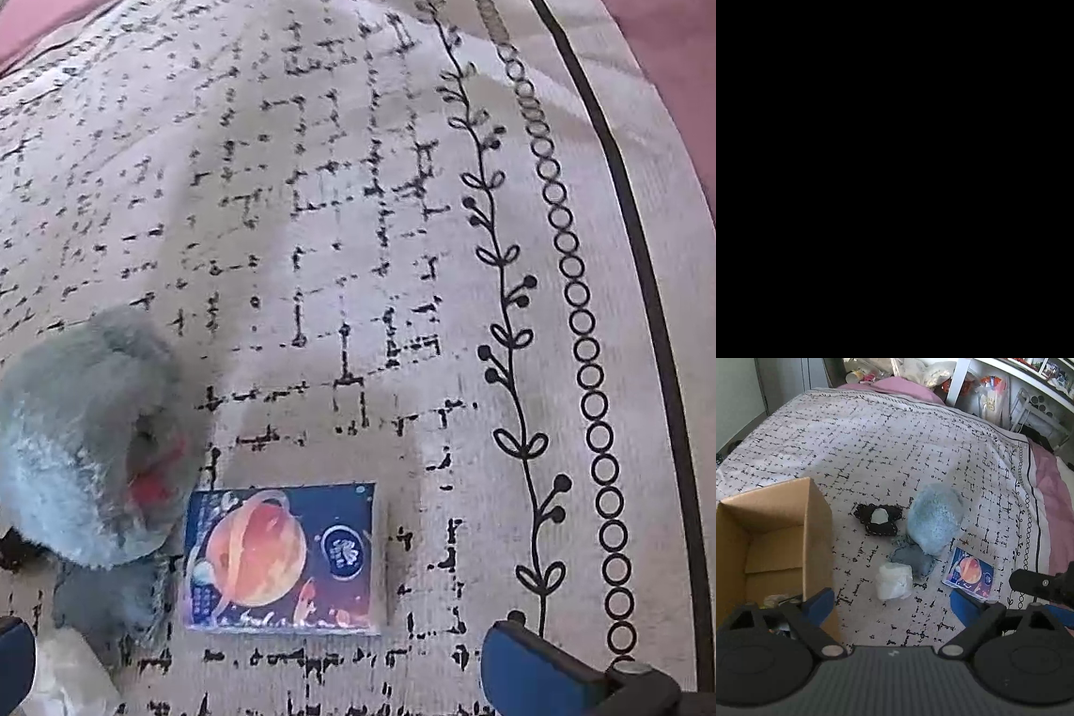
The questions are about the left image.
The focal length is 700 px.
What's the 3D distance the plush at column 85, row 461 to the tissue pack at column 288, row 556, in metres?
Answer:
0.075 metres
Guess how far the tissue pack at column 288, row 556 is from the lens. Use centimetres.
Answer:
22.6 centimetres
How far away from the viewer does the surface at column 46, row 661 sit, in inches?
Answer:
8.9 inches
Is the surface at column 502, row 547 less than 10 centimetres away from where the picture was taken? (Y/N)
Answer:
N
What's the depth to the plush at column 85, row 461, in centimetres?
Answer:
22.1 centimetres
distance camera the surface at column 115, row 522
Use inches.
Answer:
9.2 inches
